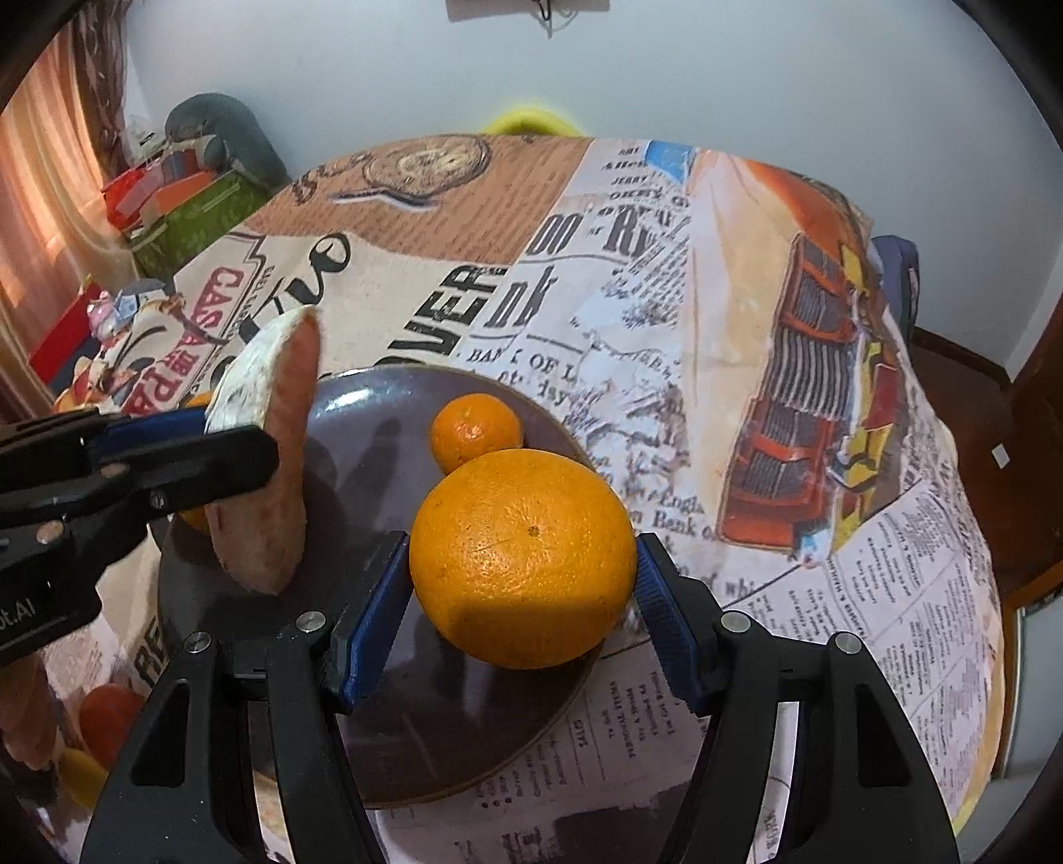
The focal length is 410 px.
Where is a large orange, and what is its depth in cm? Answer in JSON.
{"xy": [522, 541], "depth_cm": 9.3}
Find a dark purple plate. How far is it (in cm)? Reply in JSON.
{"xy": [448, 718], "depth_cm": 10.9}
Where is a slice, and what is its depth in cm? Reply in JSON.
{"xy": [267, 388], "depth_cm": 10.4}
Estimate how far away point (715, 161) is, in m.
0.280
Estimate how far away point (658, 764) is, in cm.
9.6
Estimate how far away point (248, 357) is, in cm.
10.5
